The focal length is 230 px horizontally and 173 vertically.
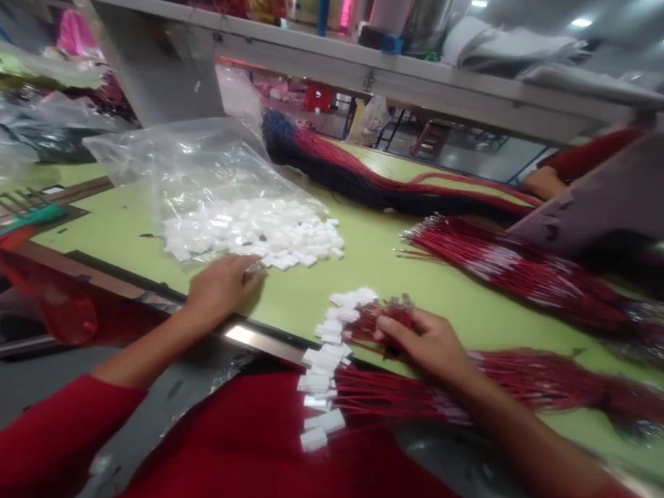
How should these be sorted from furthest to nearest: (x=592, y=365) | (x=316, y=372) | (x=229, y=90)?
1. (x=229, y=90)
2. (x=592, y=365)
3. (x=316, y=372)

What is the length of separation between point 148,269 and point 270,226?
219mm

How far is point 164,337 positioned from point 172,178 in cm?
34.4

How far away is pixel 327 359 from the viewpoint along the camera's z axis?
277 mm

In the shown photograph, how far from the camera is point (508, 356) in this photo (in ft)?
1.07

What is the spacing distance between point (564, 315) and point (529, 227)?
0.24 metres

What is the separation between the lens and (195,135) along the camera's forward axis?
41.7cm

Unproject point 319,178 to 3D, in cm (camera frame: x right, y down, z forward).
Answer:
(-3.6, -26.8, 65.1)

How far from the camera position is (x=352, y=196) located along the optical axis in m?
0.61

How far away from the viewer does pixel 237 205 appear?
0.47 meters

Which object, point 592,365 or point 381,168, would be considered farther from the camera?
point 381,168

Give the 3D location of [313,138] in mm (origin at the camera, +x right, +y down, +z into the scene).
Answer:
(-71, -563, 872)

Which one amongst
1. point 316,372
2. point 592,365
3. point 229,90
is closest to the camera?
point 316,372

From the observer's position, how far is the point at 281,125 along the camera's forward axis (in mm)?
848

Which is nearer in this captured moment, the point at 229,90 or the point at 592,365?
the point at 592,365

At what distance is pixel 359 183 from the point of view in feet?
2.08

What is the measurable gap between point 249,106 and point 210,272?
738 millimetres

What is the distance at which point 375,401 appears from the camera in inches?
11.25

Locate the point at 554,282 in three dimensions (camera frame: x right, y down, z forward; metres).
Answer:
(0.407, 0.082, 0.409)

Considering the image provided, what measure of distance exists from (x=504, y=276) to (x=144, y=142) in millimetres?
679

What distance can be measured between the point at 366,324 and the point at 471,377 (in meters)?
0.15

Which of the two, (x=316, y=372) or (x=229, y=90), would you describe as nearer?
(x=316, y=372)

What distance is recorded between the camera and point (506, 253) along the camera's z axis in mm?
453
